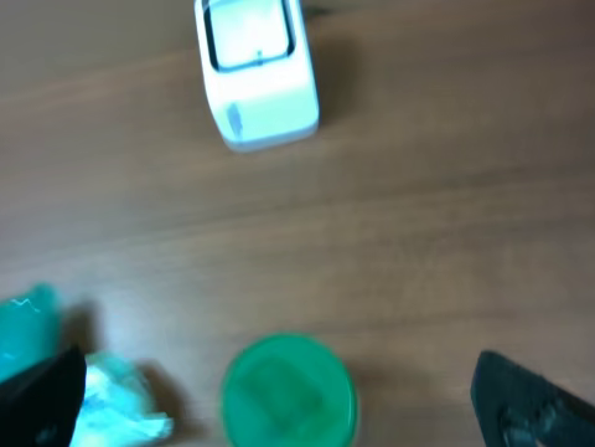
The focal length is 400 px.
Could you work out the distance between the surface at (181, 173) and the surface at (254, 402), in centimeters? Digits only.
24.4
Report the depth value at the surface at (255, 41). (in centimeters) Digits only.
33.0
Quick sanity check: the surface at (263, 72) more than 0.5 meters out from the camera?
no
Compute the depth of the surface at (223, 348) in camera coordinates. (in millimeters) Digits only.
289
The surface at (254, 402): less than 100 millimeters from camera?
no
